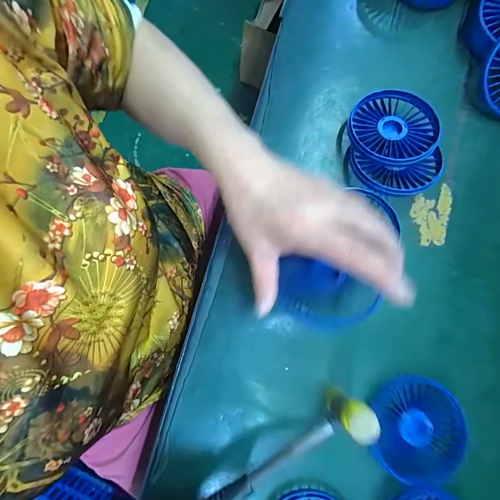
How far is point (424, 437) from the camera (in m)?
0.261
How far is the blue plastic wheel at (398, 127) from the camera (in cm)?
30.4
